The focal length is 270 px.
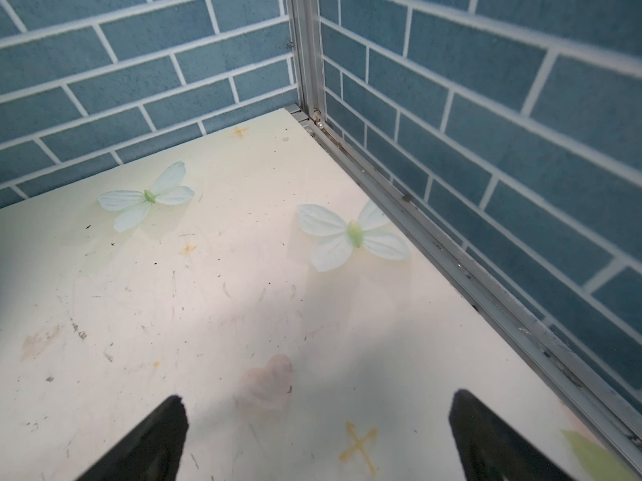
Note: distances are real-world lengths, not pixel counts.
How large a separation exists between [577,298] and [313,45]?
40.8 cm

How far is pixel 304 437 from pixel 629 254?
0.223 metres

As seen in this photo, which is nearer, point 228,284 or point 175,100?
point 228,284

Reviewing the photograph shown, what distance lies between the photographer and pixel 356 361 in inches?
7.39

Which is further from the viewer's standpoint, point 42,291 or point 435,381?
point 42,291

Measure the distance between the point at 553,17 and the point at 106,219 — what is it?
15.94 inches

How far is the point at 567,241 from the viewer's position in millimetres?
200

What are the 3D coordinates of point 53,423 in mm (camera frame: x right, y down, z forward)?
(-181, 116, 172)

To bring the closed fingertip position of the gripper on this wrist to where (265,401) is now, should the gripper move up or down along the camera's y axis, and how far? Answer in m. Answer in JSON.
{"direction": "down", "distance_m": 0.046}

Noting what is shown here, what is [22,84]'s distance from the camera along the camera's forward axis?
294 millimetres

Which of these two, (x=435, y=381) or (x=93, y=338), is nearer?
(x=435, y=381)

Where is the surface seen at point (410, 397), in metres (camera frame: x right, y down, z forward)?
(0.057, 0.094, 0.172)

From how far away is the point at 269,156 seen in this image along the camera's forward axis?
1.132 feet

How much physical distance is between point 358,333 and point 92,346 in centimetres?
20.9

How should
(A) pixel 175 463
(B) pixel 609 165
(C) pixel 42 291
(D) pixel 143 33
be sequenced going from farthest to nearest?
(D) pixel 143 33 > (C) pixel 42 291 > (B) pixel 609 165 > (A) pixel 175 463

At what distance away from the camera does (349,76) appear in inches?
14.45

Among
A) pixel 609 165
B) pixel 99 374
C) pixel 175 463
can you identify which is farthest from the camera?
pixel 99 374

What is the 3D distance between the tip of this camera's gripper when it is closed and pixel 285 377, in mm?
99

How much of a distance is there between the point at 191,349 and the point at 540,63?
0.294 metres

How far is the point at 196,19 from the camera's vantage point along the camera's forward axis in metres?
0.337

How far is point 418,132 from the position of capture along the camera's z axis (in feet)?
0.955

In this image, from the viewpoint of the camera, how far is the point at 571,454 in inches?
5.93

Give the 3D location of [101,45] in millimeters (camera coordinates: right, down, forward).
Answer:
(-252, -209, 308)

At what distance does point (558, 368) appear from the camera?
228 mm

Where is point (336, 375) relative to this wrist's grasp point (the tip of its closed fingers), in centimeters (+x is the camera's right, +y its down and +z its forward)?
(1.4, 3.2, 8.9)

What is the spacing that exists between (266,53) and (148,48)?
153 mm

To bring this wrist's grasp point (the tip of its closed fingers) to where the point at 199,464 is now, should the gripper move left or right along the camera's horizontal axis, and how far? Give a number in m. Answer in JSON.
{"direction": "left", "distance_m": 0.070}
